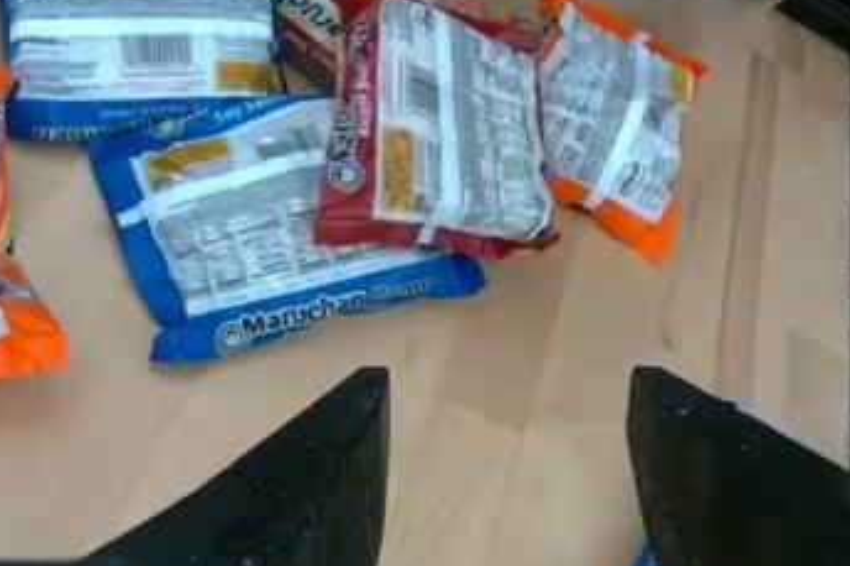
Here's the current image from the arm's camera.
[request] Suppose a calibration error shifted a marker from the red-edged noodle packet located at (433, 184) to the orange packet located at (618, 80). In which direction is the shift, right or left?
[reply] right
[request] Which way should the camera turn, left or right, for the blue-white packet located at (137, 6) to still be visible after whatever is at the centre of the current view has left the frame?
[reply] left
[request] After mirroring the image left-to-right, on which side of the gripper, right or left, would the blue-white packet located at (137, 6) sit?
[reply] right
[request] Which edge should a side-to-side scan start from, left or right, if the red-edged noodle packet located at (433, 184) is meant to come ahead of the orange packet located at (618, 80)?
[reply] left
